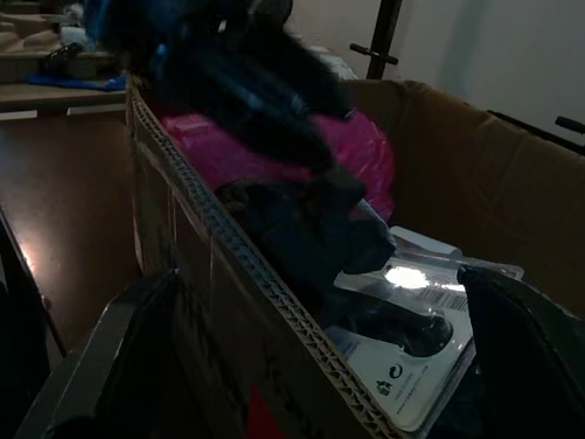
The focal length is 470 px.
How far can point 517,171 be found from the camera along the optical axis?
40.5 cm

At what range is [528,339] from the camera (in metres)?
0.083

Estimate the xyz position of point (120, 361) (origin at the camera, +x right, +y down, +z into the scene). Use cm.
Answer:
(-2.7, 2.3, 7.4)

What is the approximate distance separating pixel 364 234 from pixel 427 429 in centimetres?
10.0

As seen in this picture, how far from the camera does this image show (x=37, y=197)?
48.4 cm

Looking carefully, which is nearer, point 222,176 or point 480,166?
point 222,176

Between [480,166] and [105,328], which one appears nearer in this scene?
[105,328]

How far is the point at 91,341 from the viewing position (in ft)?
0.258

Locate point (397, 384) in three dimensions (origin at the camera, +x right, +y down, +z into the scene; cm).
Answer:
(4.9, 7.7, 22.1)

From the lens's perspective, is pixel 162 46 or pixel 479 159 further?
pixel 479 159

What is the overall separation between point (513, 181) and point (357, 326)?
23.7 cm

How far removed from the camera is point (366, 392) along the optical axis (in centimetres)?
12.2

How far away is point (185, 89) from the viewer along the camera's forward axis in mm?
219

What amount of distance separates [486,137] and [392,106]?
9.2cm

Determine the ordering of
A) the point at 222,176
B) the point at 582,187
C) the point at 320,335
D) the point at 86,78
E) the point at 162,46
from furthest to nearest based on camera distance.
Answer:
the point at 86,78, the point at 582,187, the point at 222,176, the point at 162,46, the point at 320,335

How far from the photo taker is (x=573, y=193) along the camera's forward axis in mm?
377

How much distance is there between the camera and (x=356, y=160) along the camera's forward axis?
33.6cm

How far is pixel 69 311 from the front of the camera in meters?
0.360

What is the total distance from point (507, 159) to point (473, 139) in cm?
3.6

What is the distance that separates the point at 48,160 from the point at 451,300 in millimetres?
499

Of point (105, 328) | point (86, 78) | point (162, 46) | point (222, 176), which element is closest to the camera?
point (105, 328)

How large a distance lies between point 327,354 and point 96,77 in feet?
2.926

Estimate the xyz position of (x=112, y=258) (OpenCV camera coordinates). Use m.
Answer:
(-0.164, 0.036, 0.424)
